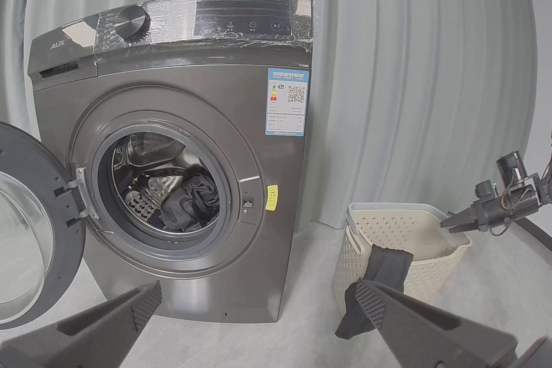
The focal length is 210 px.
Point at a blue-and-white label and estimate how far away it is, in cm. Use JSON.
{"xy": [288, 102], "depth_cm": 33.0}
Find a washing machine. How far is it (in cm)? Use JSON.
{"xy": [283, 242], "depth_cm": 44.6}
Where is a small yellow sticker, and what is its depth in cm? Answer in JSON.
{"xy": [271, 196], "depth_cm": 39.8}
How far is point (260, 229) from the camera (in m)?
0.431
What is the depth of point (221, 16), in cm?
27.1
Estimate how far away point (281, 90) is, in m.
0.322
